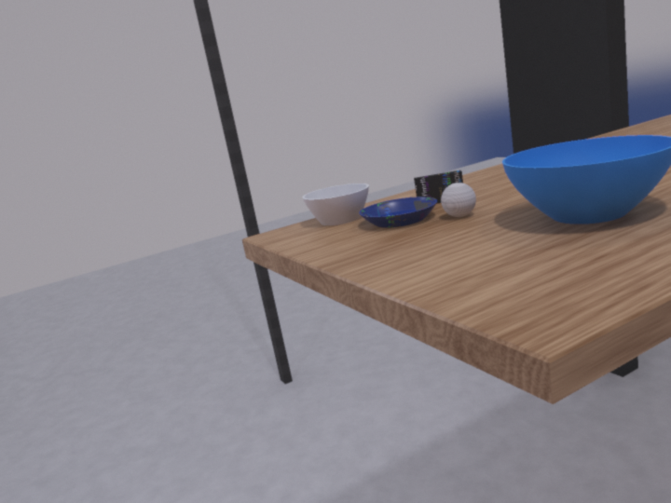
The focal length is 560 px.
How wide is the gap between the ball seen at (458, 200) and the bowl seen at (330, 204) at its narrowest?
10.9cm
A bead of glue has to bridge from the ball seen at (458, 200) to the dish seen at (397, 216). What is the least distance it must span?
0.8cm
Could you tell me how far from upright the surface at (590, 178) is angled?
20 deg
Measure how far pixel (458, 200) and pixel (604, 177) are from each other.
17.4cm
